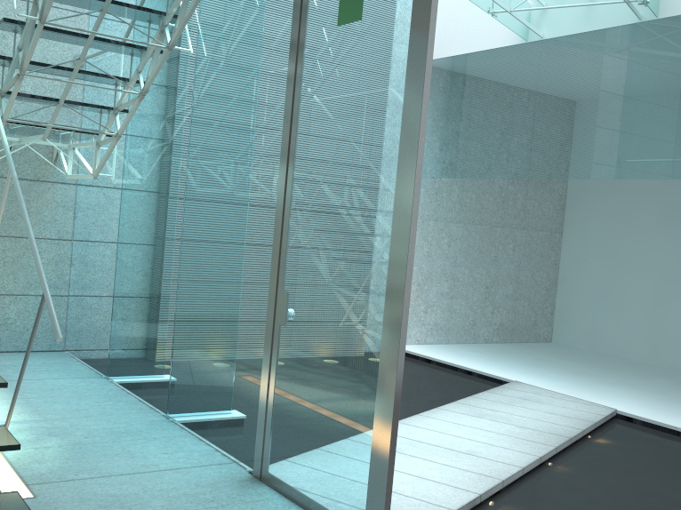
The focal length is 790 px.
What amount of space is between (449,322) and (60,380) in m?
4.20

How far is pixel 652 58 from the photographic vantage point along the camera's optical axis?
540cm

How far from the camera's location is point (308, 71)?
3.15 meters

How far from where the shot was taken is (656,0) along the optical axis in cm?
528

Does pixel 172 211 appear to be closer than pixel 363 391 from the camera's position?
No

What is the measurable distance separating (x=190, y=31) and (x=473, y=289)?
4712 millimetres

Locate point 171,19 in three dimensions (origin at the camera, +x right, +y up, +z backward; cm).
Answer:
(-85, 119, -393)

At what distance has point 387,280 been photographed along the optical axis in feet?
8.81

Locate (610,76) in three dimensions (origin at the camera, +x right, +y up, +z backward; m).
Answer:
(1.90, 1.26, -5.65)

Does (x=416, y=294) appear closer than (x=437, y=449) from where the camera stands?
No

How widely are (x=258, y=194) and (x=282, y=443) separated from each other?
1071 millimetres

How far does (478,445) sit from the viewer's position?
418cm

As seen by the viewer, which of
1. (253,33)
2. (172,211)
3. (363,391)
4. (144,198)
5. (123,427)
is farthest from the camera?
(144,198)

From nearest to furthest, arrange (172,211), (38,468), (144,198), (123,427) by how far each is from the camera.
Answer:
(38,468) → (123,427) → (172,211) → (144,198)

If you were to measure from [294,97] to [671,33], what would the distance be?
10.6ft

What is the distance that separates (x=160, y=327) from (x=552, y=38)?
12.4 feet

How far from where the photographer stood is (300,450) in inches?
121

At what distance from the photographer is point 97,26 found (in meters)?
3.85

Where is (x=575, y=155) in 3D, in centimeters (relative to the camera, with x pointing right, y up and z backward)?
(172, 73, -586)

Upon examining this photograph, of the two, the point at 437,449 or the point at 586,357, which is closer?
the point at 437,449

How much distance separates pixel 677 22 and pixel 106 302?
4126 mm

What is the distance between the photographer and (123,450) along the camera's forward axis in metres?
3.49

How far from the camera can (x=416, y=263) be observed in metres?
7.55
